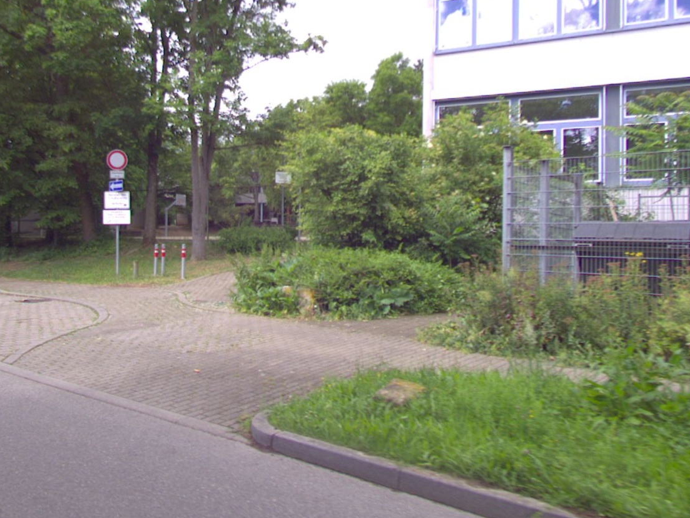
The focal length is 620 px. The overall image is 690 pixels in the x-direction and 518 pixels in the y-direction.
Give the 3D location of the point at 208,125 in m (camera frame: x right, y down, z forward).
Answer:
(-4.39, -4.17, 19.57)

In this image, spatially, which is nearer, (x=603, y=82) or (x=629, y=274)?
(x=629, y=274)

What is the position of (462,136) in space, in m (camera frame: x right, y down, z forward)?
(2.47, -2.52, 13.44)

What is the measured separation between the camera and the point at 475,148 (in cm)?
1356

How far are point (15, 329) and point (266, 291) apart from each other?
429 cm

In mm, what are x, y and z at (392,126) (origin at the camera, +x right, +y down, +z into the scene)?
(2858, -7841, 38094)

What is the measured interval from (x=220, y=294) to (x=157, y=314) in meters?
2.91

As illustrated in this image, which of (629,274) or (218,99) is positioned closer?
(629,274)

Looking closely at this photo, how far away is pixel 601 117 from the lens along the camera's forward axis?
65.5ft

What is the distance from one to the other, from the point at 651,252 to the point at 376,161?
525cm

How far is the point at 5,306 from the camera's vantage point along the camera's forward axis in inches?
514

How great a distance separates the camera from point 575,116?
19.8 metres

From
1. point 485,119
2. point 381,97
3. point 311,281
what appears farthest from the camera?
point 381,97

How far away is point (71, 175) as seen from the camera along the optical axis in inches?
847

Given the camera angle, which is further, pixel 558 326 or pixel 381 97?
pixel 381 97

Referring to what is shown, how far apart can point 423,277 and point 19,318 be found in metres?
7.62

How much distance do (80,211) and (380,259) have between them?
16.4 m

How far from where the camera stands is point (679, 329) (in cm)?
637

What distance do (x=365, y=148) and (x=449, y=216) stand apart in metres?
2.32

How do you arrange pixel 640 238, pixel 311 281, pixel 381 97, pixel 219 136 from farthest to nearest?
pixel 381 97, pixel 219 136, pixel 311 281, pixel 640 238

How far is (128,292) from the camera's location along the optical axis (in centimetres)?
1553

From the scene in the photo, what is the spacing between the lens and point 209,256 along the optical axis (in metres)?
23.0

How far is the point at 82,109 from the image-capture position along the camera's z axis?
21900 mm
